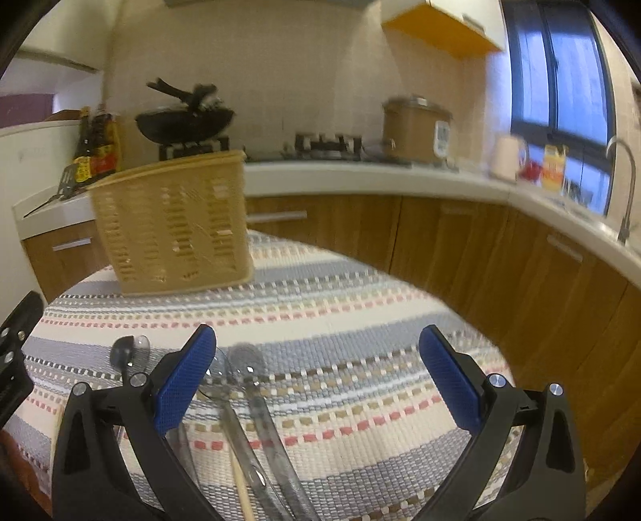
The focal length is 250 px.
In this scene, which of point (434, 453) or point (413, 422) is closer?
point (434, 453)

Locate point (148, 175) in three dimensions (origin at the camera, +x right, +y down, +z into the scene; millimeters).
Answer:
(-164, -83, 186)

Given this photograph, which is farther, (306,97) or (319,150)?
(306,97)

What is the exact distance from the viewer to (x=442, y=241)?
0.647 metres

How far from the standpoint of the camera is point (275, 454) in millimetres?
125

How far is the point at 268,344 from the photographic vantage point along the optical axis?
0.212m

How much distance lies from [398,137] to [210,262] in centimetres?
79.4

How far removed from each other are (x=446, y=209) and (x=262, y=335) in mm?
584

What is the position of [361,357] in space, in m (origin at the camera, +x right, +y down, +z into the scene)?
(0.037, 0.085, 0.203)

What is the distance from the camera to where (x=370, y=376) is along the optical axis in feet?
0.606

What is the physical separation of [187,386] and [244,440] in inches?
3.69

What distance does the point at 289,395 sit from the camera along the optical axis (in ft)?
0.552

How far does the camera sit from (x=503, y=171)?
889 mm

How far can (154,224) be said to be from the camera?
21.6cm

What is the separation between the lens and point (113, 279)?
272 mm

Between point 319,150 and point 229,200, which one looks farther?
point 319,150

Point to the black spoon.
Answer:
[122, 353]

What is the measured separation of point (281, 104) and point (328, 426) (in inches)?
40.92

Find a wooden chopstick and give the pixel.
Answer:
(242,485)
